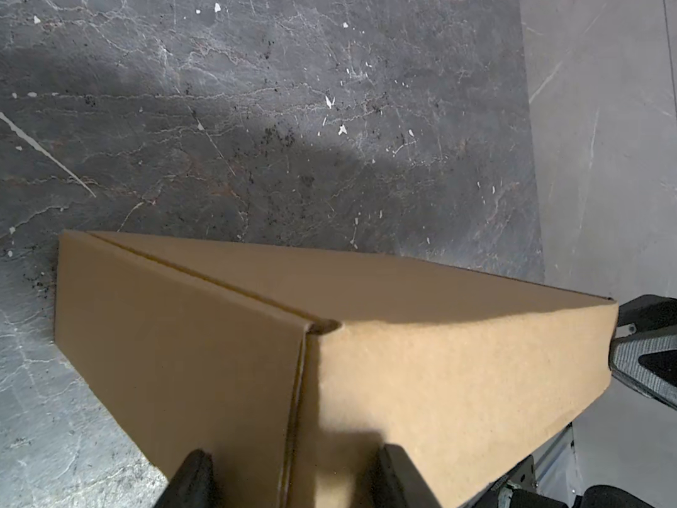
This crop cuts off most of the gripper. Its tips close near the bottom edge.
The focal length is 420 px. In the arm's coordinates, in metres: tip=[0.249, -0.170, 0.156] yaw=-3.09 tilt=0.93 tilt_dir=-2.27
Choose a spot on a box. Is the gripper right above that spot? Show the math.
Box: at (411, 349)
Spot straight below the gripper: (291, 481)
Offset right in the image ≈ 0.015 m
Offset up in the image ≈ 0.027 m
Image right, in the arm's axes = (cos(yaw), sin(yaw)) = (cos(-3.09), sin(-3.09)) = (-0.999, -0.052)
Image up, in the arm's axes = (-sin(yaw), cos(yaw)) = (0.052, -0.999)
Move = offset right × image right + offset up × image up = 0.015 × (-0.999, -0.052) + 0.027 × (0.052, -0.999) = (-0.014, -0.028) m
New position = tip + move = (0.249, -0.170) + (-0.014, -0.028) = (0.235, -0.198) m
Length of the move = √((-0.014)² + (-0.028)²) = 0.031 m
Lined up (within 0.02 m)? 0.031 ≥ 0.02, so no
